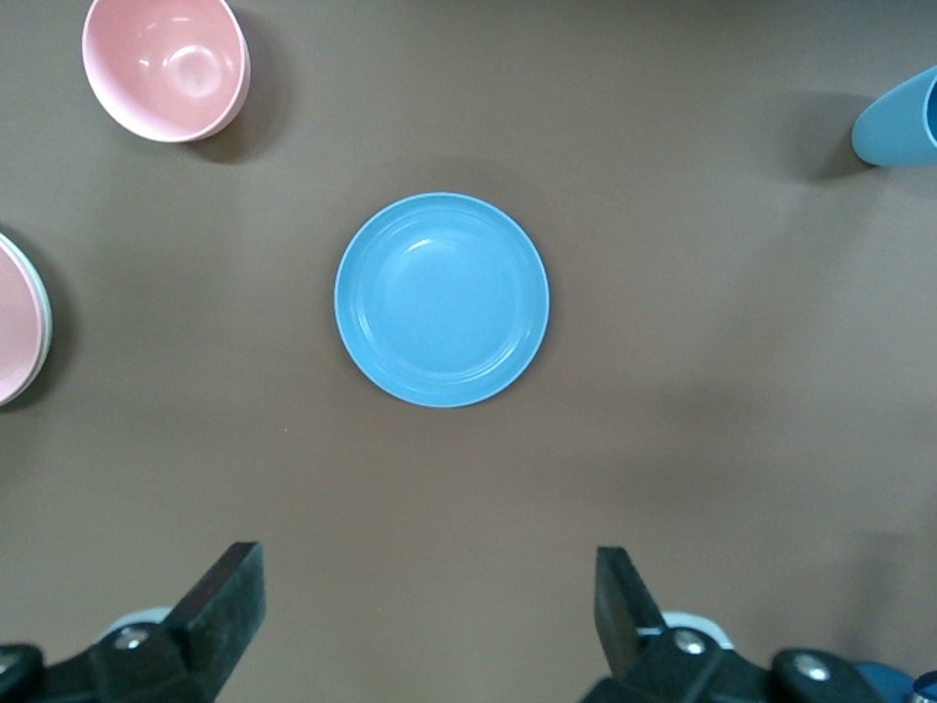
Is there more horizontal room between the light blue cup and the left edge of the photo than between it and the right edge?
yes
To drop the pink bowl at [167, 62] out of the shot soonest, which way should the camera pan, left or right?
right
